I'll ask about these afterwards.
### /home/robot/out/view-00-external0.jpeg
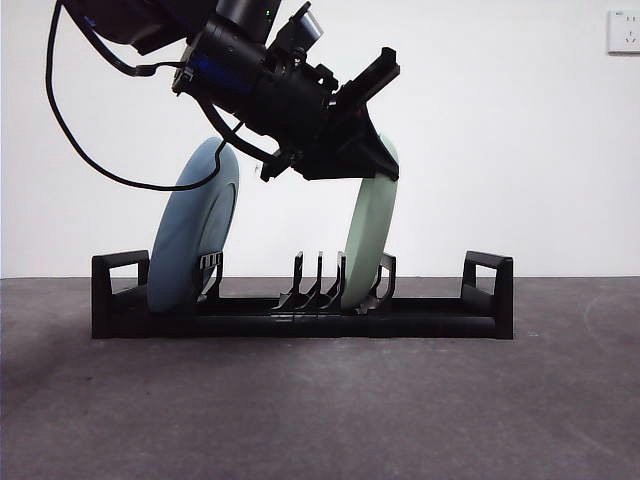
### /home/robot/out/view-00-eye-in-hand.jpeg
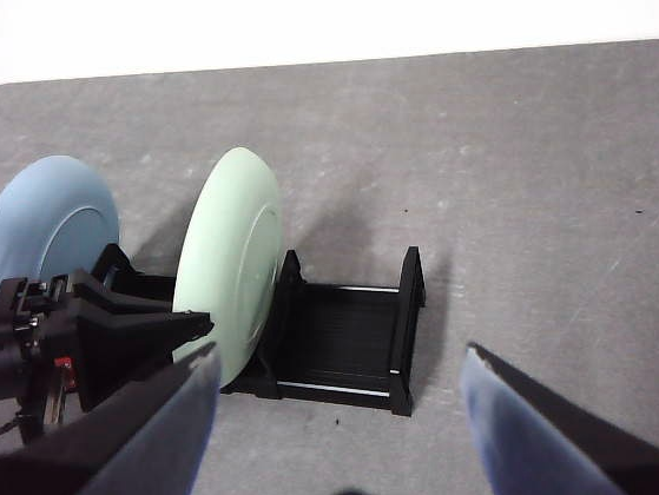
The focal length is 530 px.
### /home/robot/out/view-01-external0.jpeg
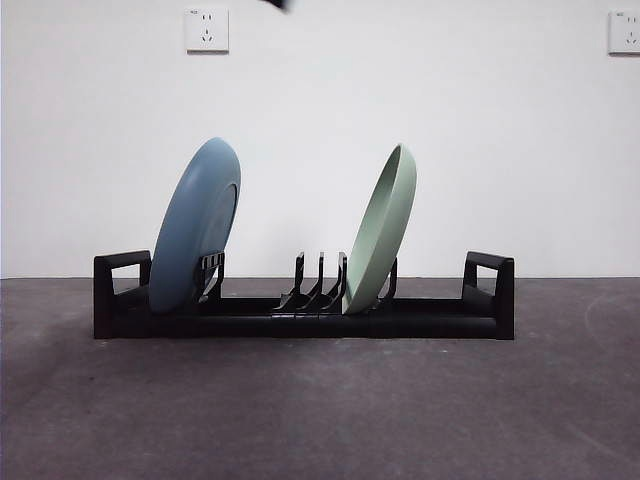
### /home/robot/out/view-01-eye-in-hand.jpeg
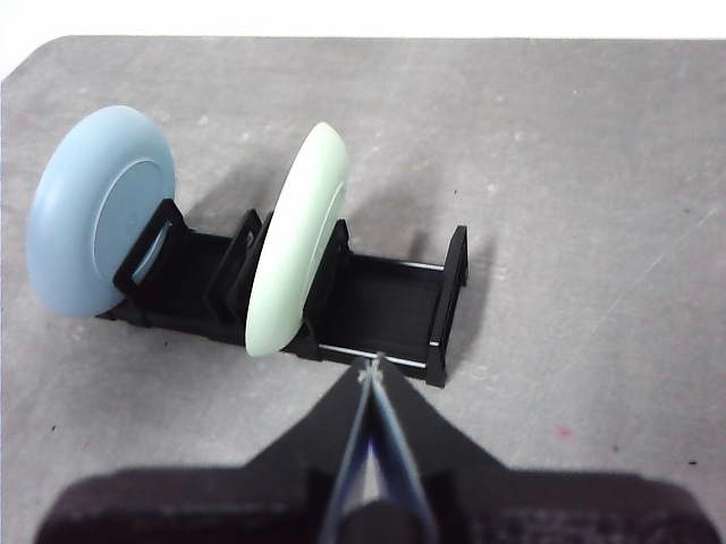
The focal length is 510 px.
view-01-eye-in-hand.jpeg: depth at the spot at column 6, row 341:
542 mm
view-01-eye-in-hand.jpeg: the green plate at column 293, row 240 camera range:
330 mm
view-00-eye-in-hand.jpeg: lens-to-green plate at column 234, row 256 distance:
362 mm
